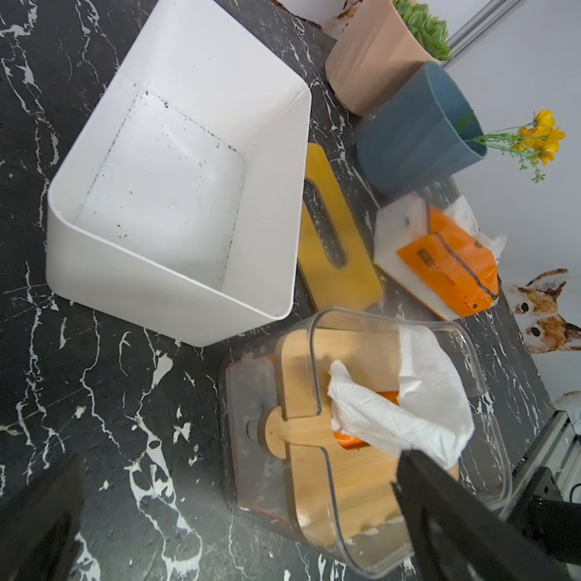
<question>teleop check: sideways distance from claw to the white bin at column 176, row 186? In centimetres, please.</question>
<answer>That's 6.0 cm to the left.</answer>
<question>How far ahead of the fingertips is the white bin at column 176, row 186, measured along the gripper's pointing direction? In centimetres, please.</question>
<answer>It's 22.5 cm.</answer>
<question>Self-check: in my camera frame, up or down to aim at the white bin at column 176, row 186?</question>
<answer>In the picture, up.</answer>
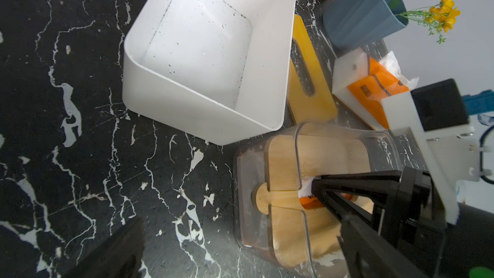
<question>teleop check: sideways distance from claw to the white bin at column 208, row 40? In centimetres, please.</question>
<answer>That's 5.0 cm to the left.</answer>
<question>How far ahead of the fingertips is the white bin at column 208, row 40, measured along the gripper's pointing direction? In centimetres, please.</question>
<answer>It's 22.0 cm.</answer>
<question>Self-check: in my camera frame, up or down to aim at the white bin at column 208, row 40?</question>
<answer>In the picture, up.</answer>
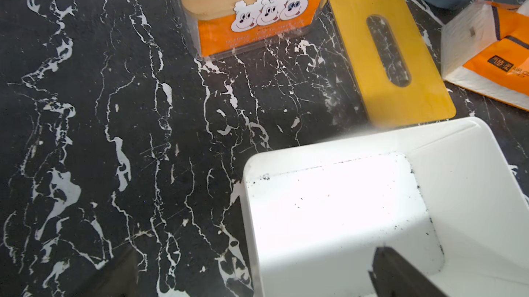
<question>teleop check: sideways distance from claw to the white box at column 328, row 203? In centimetres, please.</question>
<answer>That's 7.2 cm to the right.</answer>
<question>How far ahead of the fingertips is the white box at column 328, row 203, measured along the gripper's pointing direction? In centimetres, please.</question>
<answer>It's 12.7 cm.</answer>
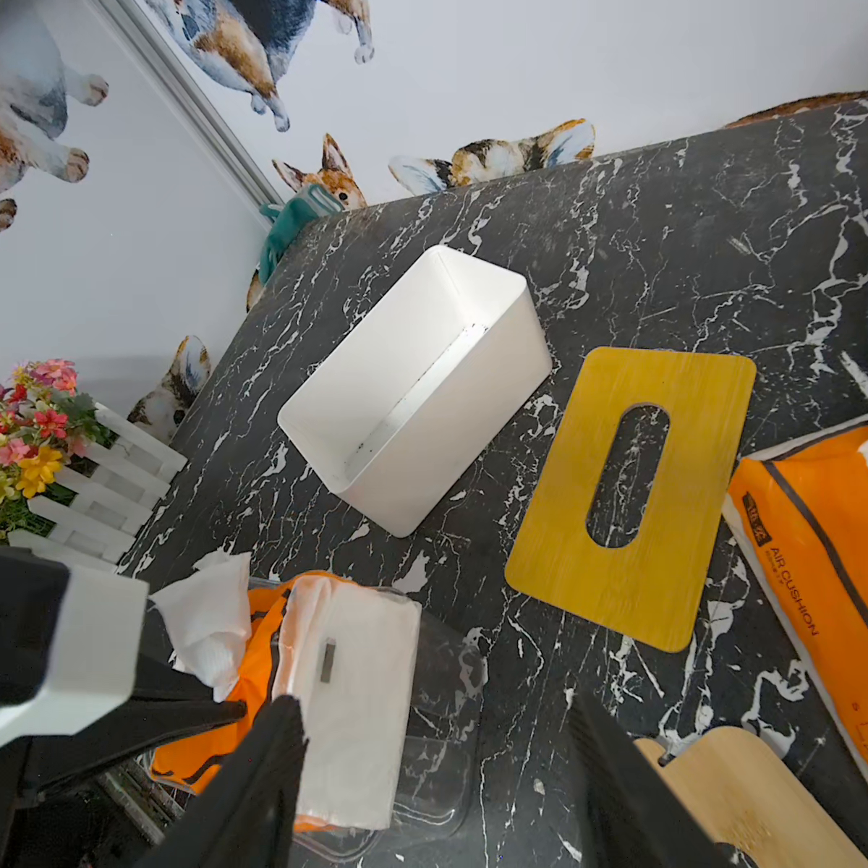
<question>teleop check: sideways distance from claw to the white bin at column 444, row 387? In centimetres, please.</question>
<answer>That's 0.3 cm to the right.</answer>
<question>How far ahead of the fingertips is the white bin at column 444, row 387, measured along the gripper's pointing direction? In centimetres, please.</question>
<answer>It's 27.9 cm.</answer>
